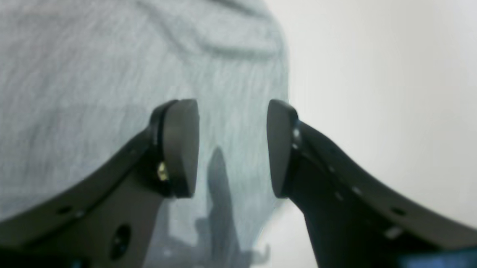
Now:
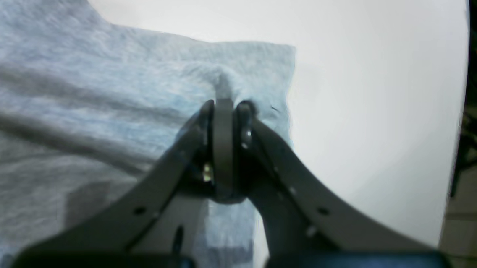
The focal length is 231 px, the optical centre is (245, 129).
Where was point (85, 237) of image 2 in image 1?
on the gripper
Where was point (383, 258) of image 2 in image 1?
on the gripper
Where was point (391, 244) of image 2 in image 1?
on the gripper
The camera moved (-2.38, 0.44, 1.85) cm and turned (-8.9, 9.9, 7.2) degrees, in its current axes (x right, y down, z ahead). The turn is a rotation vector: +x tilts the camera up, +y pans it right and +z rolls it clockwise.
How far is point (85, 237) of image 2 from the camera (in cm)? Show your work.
Same point in image 1: it moves with the camera, so can't triangulate
Estimated depth ≈ 4.9 cm
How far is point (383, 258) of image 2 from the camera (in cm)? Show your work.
Same point in image 1: it moves with the camera, so can't triangulate
Estimated depth ≈ 3.9 cm
